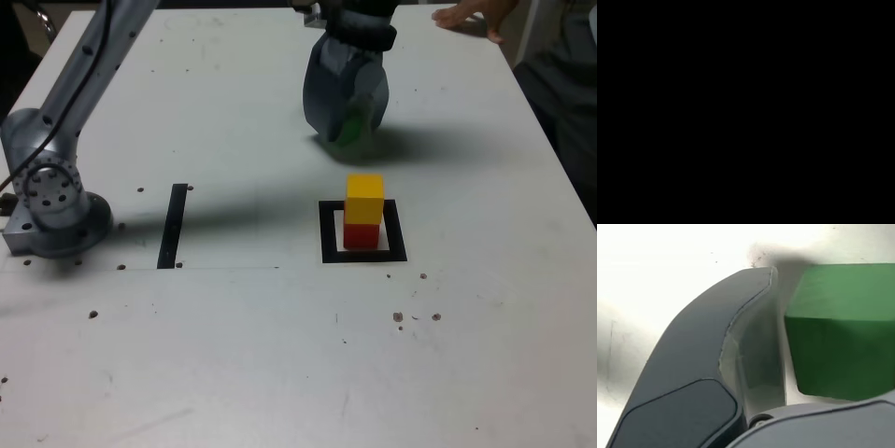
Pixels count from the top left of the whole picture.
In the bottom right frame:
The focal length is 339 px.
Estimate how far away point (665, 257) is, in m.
0.175
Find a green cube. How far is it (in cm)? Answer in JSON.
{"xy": [847, 330], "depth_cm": 11.5}
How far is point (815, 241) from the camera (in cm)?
14.4
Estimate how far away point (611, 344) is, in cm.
23.6
